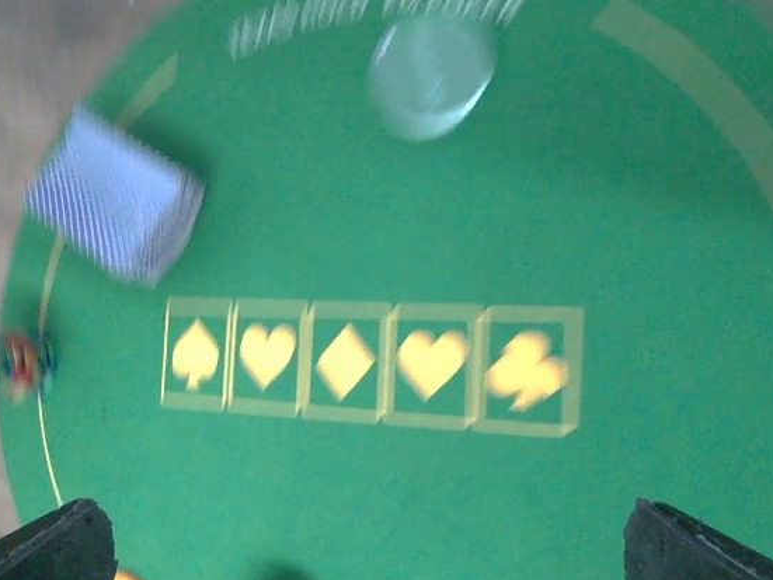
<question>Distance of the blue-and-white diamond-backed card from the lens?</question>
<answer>about 29.9 centimeters</answer>
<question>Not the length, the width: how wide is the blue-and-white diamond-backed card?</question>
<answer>about 6.7 centimeters</answer>
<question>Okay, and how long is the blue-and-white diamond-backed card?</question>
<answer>about 9.5 centimeters</answer>
